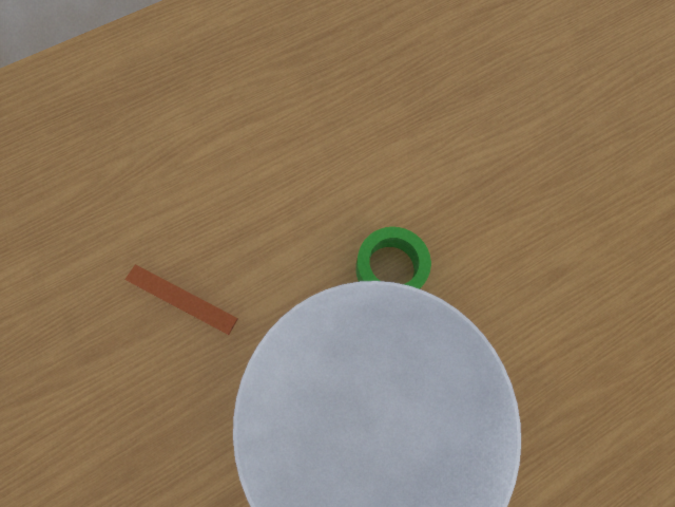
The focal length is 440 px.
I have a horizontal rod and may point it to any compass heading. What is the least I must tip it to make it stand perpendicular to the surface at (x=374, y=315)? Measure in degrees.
about 35 deg
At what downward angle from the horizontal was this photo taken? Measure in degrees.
about 72 deg
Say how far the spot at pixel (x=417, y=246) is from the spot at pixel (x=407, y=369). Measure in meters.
about 0.08 m
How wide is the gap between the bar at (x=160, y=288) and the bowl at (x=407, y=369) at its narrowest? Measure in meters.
about 0.04 m
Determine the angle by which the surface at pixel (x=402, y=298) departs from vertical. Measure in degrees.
about 10 deg
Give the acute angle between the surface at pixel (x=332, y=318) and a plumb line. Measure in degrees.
about 33 deg
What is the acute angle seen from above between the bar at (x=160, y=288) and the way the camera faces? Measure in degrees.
about 66 deg
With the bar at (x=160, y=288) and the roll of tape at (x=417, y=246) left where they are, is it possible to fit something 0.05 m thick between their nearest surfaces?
yes
